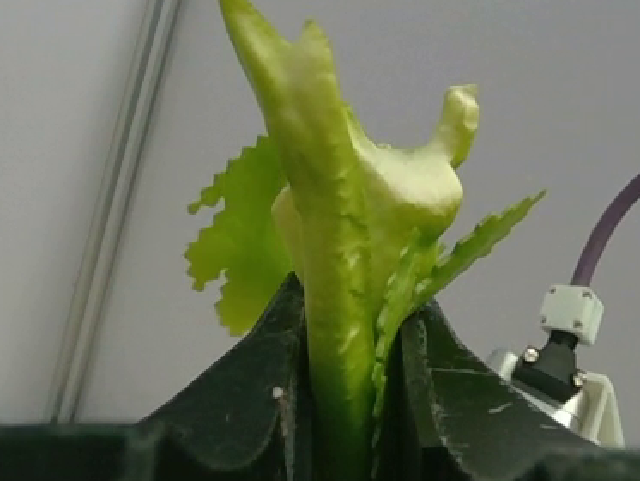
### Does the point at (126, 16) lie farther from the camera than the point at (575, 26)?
yes

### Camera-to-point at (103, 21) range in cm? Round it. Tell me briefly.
76cm.

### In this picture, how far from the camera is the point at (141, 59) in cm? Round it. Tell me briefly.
About 82cm.

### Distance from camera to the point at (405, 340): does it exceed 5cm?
yes

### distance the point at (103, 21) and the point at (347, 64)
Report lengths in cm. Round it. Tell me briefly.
approx 26cm

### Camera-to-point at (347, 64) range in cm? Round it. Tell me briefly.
Roughly 75cm.

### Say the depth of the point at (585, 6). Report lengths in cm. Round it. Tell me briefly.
Depth: 66cm.

